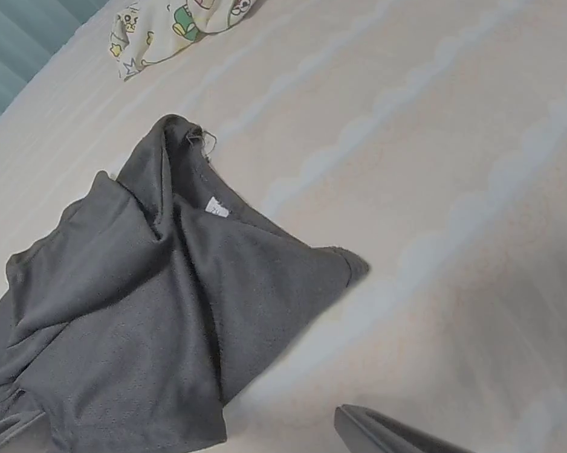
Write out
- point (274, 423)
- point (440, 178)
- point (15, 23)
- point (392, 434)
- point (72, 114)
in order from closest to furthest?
1. point (392, 434)
2. point (274, 423)
3. point (440, 178)
4. point (72, 114)
5. point (15, 23)

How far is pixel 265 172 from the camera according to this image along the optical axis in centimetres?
18.6

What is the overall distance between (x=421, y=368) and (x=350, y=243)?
2.37 inches

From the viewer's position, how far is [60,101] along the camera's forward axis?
476mm

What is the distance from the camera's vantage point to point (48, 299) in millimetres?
177

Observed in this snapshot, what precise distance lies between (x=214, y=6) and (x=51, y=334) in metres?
0.353

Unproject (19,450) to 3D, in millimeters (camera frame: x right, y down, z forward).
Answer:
(-65, 59, 49)

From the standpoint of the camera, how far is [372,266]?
0.137m

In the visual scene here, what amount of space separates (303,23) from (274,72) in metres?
0.068

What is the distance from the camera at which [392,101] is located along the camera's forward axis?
180 mm

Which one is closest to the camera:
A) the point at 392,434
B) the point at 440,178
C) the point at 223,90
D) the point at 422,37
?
the point at 392,434

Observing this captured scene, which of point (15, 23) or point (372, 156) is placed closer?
point (372, 156)

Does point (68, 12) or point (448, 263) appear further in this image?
point (68, 12)

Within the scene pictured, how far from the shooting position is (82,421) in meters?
0.120

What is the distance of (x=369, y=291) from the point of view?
5.21 inches

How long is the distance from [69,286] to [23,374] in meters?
0.080

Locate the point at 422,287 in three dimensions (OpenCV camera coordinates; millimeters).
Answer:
(57, 23, 126)

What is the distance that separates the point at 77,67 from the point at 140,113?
1.523 feet

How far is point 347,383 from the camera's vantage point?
0.116m

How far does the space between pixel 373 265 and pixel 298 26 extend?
0.225 metres

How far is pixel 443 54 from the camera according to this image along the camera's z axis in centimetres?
18.5

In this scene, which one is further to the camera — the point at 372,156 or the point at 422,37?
the point at 422,37

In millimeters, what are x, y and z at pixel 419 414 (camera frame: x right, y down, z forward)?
(53, 65, 103)
